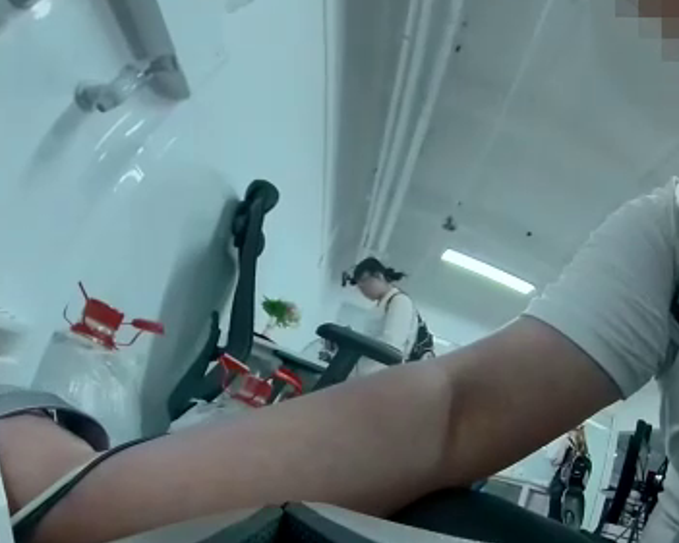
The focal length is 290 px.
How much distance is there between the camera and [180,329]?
870 mm

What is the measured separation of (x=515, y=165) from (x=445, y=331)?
98.65 inches

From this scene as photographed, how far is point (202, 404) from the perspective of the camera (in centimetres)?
44.4

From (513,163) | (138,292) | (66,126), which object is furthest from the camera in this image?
(513,163)

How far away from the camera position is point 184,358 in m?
0.914

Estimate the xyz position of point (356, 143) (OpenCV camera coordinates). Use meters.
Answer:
(0.175, -1.158, 2.701)

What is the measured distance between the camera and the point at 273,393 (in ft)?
1.718

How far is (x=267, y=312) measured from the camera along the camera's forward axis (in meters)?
1.567

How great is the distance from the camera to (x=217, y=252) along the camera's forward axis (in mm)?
1027

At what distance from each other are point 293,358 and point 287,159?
3.291 ft

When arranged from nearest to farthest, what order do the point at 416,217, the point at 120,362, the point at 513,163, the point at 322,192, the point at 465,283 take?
the point at 120,362
the point at 322,192
the point at 513,163
the point at 416,217
the point at 465,283

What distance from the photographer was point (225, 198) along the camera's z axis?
1.002 meters

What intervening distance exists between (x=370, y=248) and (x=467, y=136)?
5.721 ft

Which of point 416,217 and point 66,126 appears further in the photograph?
point 416,217

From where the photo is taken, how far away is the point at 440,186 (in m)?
3.223

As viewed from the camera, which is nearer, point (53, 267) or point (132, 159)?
point (53, 267)

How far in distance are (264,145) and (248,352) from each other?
35.70 inches

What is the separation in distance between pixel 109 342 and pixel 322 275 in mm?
3153

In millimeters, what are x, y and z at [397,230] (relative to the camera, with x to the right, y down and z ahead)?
(722, -514, 3781)

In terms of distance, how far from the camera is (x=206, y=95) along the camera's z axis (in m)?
0.744

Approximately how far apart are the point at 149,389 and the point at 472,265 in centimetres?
386.2

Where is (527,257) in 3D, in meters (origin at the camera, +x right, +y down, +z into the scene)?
(2.377, -0.265, 3.598)

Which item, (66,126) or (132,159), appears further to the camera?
(132,159)
